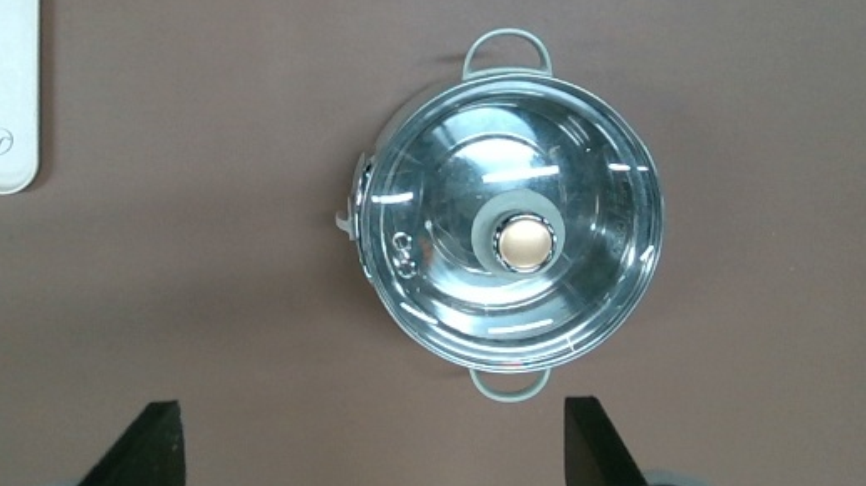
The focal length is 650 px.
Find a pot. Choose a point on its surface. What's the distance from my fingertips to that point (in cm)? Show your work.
Where the fingertips would meet: pixel (374, 410), depth: about 16.4 cm
Pot: pixel (500, 221), depth: about 46.8 cm
Forward = object depth - fingertip depth = 46.8 - 16.4 = 30.4 cm
Right of the fingertips: about 7.1 cm
Down from the fingertips: about -2.6 cm
Straight-line distance = sqrt(forward^2 + right^2 + down^2) = sqrt(30.4^2 + 7.1^2 + (-2.6)^2) = 31.3 cm
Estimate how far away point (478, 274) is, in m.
0.577
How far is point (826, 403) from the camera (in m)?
0.675
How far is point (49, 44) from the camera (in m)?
0.610
